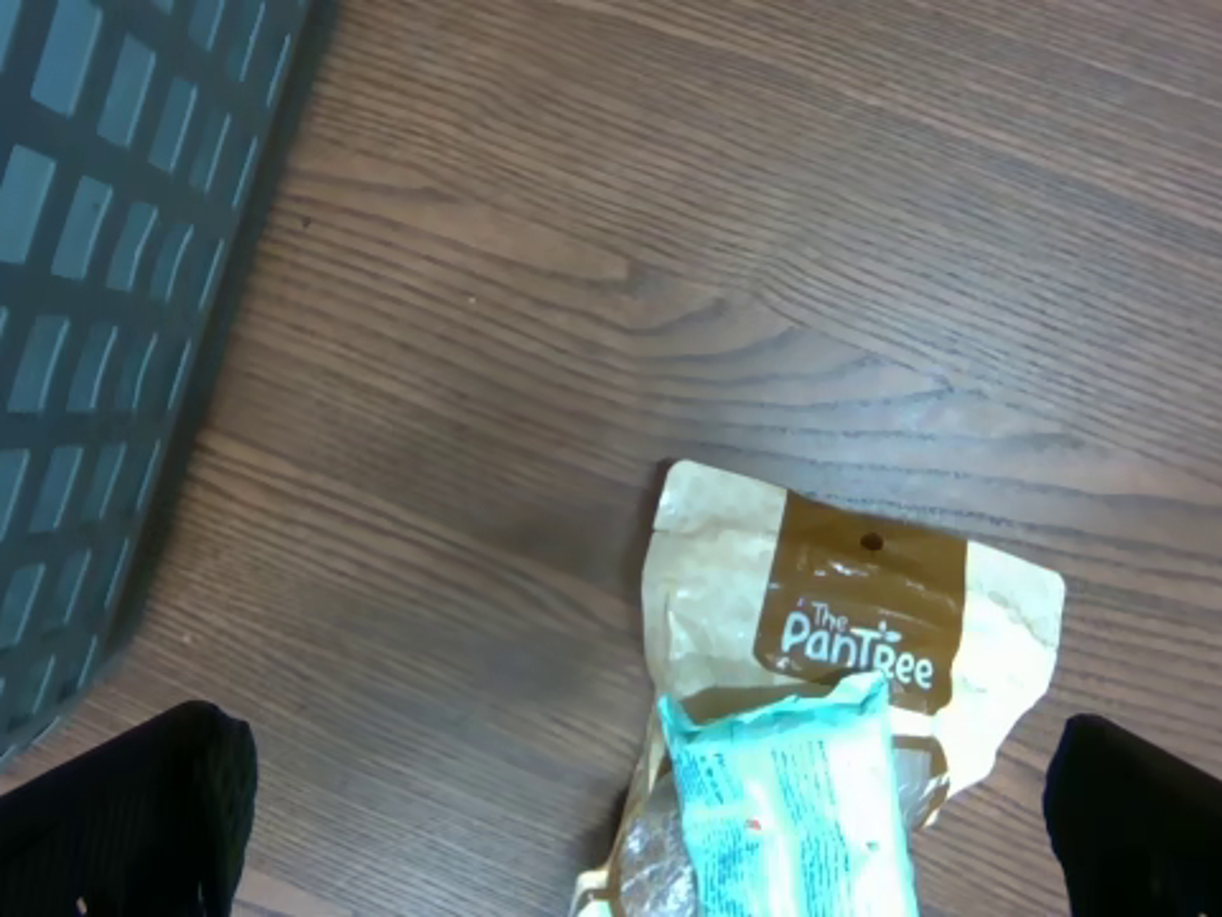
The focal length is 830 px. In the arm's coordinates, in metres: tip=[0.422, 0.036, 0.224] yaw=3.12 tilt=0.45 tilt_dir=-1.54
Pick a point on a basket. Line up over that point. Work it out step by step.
Basket: pixel (1, 334)
Where the gripper would land: (651, 554)
Offset right in the picture ~ -0.144 m
Offset up in the picture ~ 0.060 m
Picture right, in the arm's axes = (cos(yaw), sin(yaw)) = (cos(3.12), sin(3.12)) = (-1.000, 0.022)
Picture up, in the arm's axes = (-sin(yaw), cos(yaw)) = (-0.022, -1.000)
Move = offset right * picture right + offset up * picture up = -0.144 * (-1.000, 0.022) + 0.060 * (-0.022, -1.000) = (0.143, -0.063) m
New position = tip + move = (0.422, 0.036) + (0.143, -0.063) = (0.565, -0.027) m
Length of the move = sqrt(0.143**2 + (-0.063)**2) = 0.156 m
Lined up to begin with (within 0.02 m)? 0.156 >= 0.02, so no
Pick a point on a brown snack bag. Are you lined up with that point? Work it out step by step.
Brown snack bag: pixel (854, 612)
Where the gripper would land: (651, 554)
Offset right in the picture ~ 0.069 m
Offset up in the picture ~ -0.018 m
Picture right, in the arm's axes = (cos(yaw), sin(yaw)) = (cos(3.12), sin(3.12)) = (-1.000, 0.022)
Picture up, in the arm's axes = (-sin(yaw), cos(yaw)) = (-0.022, -1.000)
Move = offset right * picture right + offset up * picture up = 0.069 * (-1.000, 0.022) + (-0.018) * (-0.022, -1.000) = (-0.069, 0.020) m
New position = tip + move = (0.422, 0.036) + (-0.069, 0.020) = (0.353, 0.056) m
Length of the move = sqrt((-0.069)**2 + 0.020**2) = 0.072 m
Lined up (within 0.02 m)? 0.072 >= 0.02, so no
